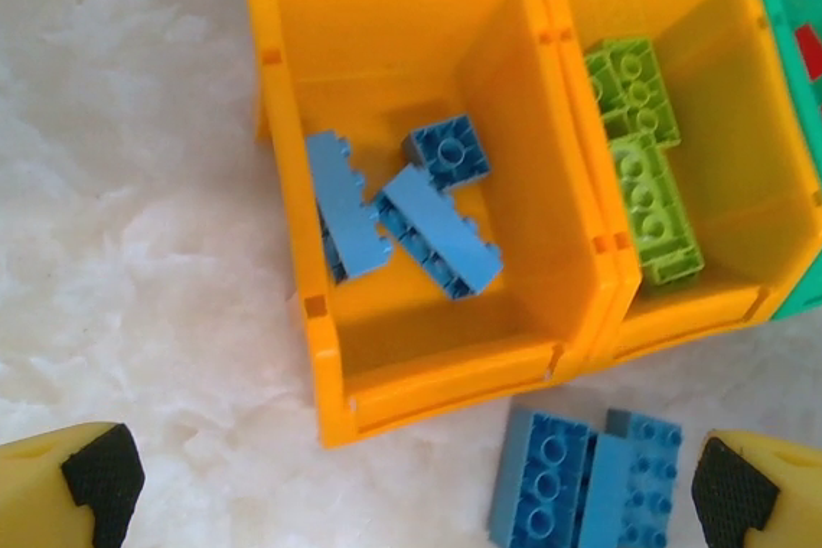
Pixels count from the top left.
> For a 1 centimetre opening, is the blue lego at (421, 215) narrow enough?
nope
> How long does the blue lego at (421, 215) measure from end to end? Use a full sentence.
At full length, the blue lego at (421, 215) measures close to 6.2 centimetres.
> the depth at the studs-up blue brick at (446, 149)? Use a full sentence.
The distance from the camera to the studs-up blue brick at (446, 149) is 27.4 centimetres.
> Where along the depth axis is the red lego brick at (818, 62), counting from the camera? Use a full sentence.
Measured from the camera, the red lego brick at (818, 62) is 33.9 centimetres away.
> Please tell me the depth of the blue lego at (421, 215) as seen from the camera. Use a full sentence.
In this image, the depth of the blue lego at (421, 215) is roughly 25.0 centimetres.
